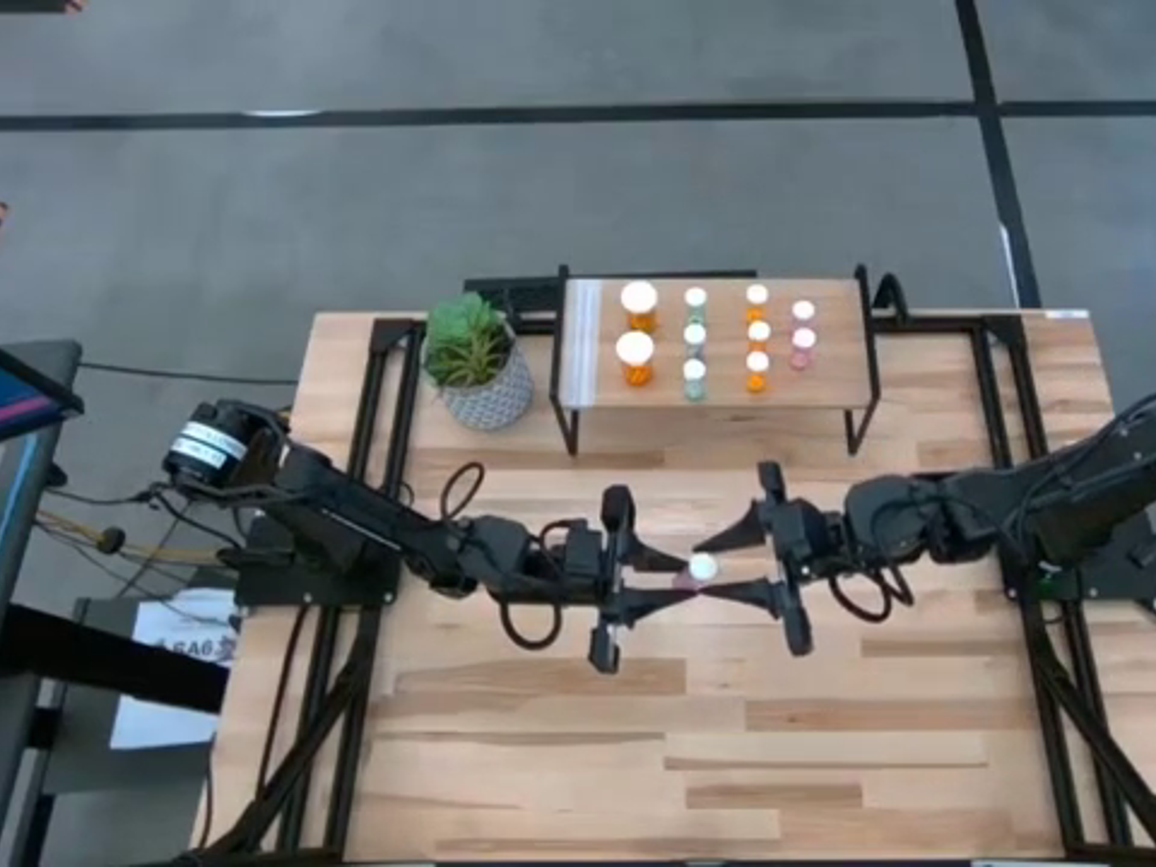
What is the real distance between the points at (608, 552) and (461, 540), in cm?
15.2
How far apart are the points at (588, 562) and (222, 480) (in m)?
0.329
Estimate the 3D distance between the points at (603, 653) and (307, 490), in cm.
30.2
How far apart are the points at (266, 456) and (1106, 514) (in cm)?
86.5
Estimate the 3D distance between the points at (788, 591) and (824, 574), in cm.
6.6
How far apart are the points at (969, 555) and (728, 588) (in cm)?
21.7
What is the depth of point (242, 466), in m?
0.694
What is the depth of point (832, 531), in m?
0.703
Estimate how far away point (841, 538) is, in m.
0.698
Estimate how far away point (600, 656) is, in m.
0.713
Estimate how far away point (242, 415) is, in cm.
69.5
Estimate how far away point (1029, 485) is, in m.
0.679
